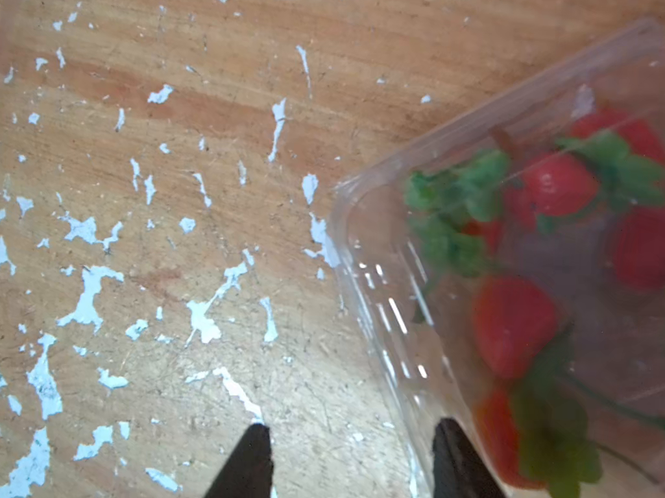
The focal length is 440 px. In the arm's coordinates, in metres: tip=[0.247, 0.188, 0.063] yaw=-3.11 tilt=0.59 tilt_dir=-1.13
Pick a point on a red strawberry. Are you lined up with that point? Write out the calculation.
Red strawberry: pixel (660, 237)
Where the gripper would land: (398, 375)
Gap right in the picture ≈ 0.076 m
Gap up in the picture ≈ 0.043 m
Picture right, in the arm's axes = (cos(yaw), sin(yaw)) = (cos(-3.11), sin(-3.11)) = (-1.000, -0.032)
Picture up, in the arm's axes = (-sin(yaw), cos(yaw)) = (0.032, -1.000)
Move = gap right · picture right + gap up · picture up = 0.076 · (-1.000, -0.032) + 0.043 · (0.032, -1.000) = (-0.075, -0.045) m
Goal = tip + move = (0.247, 0.188) + (-0.075, -0.045) = (0.172, 0.143) m
Distance to move = √((-0.075)² + (-0.045)²) = 0.087 m
Lined up (within 0.02 m)? 0.087 ≥ 0.02, so no
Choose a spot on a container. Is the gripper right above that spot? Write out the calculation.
Container: pixel (599, 229)
Where the gripper would land: (398, 375)
Gap right in the picture ≈ 0.060 m
Gap up in the picture ≈ 0.045 m
Picture right, in the arm's axes = (cos(yaw), sin(yaw)) = (cos(-3.11), sin(-3.11)) = (-1.000, -0.032)
Picture up, in the arm's axes = (-sin(yaw), cos(yaw)) = (0.032, -1.000)
Move = gap right · picture right + gap up · picture up = 0.060 · (-1.000, -0.032) + 0.045 · (0.032, -1.000) = (-0.059, -0.047) m
Goal = tip + move = (0.247, 0.188) + (-0.059, -0.047) = (0.188, 0.141) m
Distance to move = √((-0.059)² + (-0.047)²) = 0.075 m
Lined up (within 0.02 m)? 0.075 ≥ 0.02, so no
